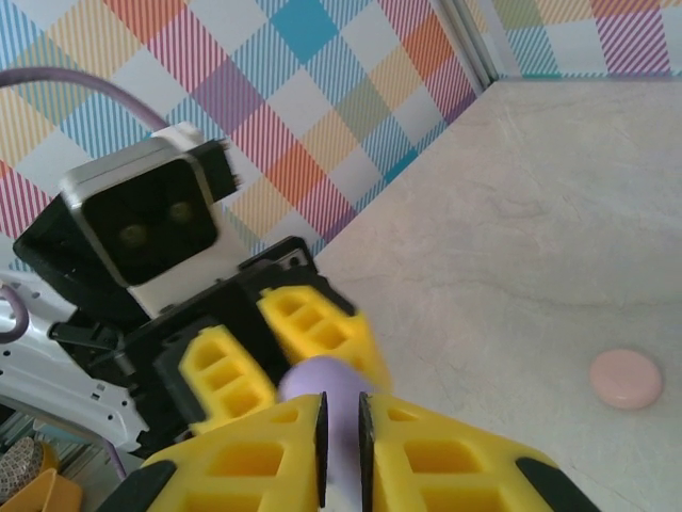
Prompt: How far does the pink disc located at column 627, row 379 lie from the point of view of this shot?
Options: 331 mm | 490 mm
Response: 331 mm

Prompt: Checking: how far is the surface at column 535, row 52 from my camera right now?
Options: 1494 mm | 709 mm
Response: 709 mm

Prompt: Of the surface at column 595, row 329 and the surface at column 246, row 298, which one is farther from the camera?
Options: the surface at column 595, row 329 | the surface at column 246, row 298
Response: the surface at column 595, row 329

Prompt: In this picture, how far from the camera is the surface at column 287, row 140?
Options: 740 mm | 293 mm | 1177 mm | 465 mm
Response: 740 mm

